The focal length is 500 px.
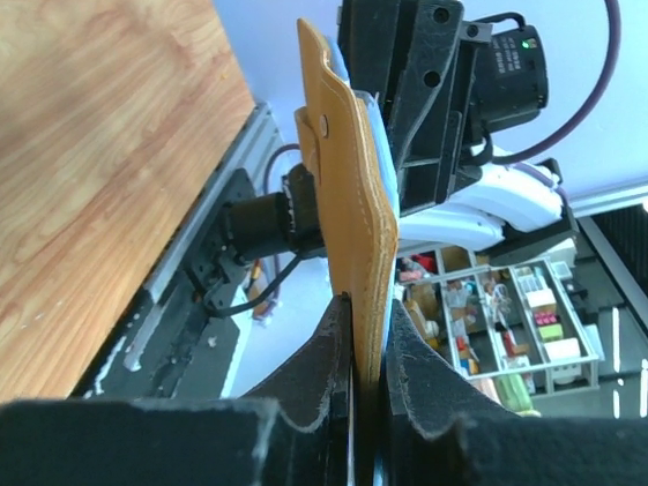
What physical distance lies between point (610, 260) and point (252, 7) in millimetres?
4949

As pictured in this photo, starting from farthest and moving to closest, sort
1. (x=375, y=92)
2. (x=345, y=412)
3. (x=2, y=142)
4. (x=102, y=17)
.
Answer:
(x=102, y=17) → (x=2, y=142) → (x=375, y=92) → (x=345, y=412)

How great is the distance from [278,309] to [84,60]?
34.2 cm

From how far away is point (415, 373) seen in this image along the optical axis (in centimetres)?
8.8

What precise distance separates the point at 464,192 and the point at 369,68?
0.827 feet

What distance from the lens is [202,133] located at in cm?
53.5

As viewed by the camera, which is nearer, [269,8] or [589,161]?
[269,8]

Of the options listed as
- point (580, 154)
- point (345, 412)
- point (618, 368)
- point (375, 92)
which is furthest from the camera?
point (618, 368)

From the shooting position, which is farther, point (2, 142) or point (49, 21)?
point (49, 21)

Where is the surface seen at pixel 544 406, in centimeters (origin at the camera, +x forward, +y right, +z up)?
(427.9, 198.1, -147.6)

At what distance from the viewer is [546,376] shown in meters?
4.269

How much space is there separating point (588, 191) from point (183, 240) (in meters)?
0.654

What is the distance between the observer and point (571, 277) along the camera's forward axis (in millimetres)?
4736

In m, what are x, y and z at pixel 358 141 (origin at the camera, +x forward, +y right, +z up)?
(0.118, 0.008, 0.024)

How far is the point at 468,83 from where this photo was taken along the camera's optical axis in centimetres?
26.3

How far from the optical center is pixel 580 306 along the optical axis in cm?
457.7

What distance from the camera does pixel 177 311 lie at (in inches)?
16.36

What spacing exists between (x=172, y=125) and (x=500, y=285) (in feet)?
16.165

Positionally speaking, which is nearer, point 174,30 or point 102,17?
point 102,17

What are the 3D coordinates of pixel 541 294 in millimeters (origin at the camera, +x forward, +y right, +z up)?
(4744, 2151, -516)

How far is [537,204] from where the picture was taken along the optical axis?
0.501 m

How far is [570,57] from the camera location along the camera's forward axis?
2.209 feet

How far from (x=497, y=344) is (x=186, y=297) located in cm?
456.7
